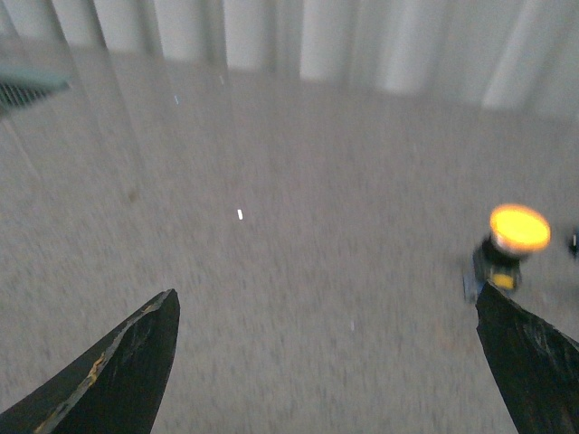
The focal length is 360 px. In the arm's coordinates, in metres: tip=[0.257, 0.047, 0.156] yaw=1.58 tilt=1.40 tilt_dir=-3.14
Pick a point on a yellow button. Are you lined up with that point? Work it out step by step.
Yellow button: at (513, 247)
Going straight down, the gripper lands: below the image
Gap right in the image ≈ 0.145 m
Gap up in the image ≈ 0.110 m
Image right, in the arm's axes = (cos(yaw), sin(yaw)) = (cos(1.58), sin(1.58)) = (-0.009, 1.000)
Image up, in the arm's axes = (-sin(yaw), cos(yaw)) = (-1.000, -0.009)
Move = gap right · image right + gap up · image up = 0.145 · (-0.009, 1.000) + 0.110 · (-1.000, -0.009) = (-0.111, 0.144) m
New position = tip + move = (0.257, 0.047) + (-0.111, 0.144) = (0.146, 0.191) m
Distance to move = √((-0.111)² + 0.144²) = 0.182 m
Lined up (within 0.02 m)? 0.182 ≥ 0.02, so no
